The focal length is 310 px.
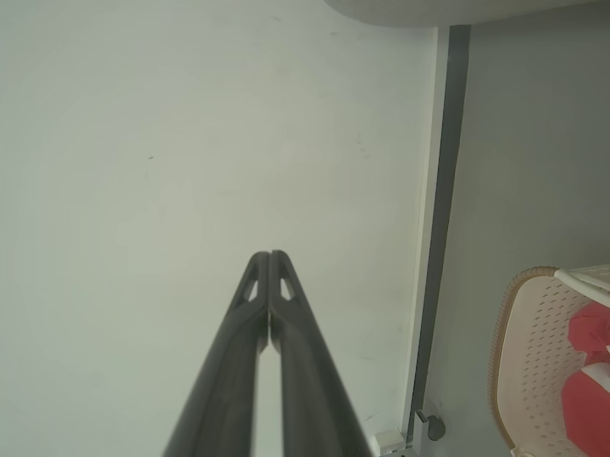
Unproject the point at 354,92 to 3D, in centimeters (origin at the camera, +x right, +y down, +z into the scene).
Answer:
(8.4, -23.3, 56.3)

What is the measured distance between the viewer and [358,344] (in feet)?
2.307

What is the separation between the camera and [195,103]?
1.639 feet

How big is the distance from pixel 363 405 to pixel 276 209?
53.8cm

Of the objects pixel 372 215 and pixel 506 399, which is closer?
pixel 506 399

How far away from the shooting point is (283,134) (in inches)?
21.59

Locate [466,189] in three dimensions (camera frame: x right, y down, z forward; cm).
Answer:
(26.4, -6.3, 53.8)

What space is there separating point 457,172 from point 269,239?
1.124ft

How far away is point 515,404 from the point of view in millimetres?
430

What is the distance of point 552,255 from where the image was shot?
0.415 metres

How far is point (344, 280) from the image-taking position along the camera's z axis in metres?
0.651

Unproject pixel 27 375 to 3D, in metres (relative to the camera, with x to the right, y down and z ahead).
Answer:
(-0.503, 0.266, 0.503)

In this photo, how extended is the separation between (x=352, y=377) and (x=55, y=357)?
0.616 metres

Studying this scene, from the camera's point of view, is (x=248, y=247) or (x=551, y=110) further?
(x=248, y=247)

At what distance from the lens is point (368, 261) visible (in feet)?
2.147

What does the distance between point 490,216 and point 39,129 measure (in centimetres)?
69.4

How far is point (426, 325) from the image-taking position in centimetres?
65.1

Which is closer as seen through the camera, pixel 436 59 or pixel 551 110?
pixel 551 110

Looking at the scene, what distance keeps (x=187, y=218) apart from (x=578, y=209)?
0.547 meters

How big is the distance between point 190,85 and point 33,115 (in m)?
0.236

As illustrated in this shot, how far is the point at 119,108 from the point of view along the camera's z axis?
18.55 inches
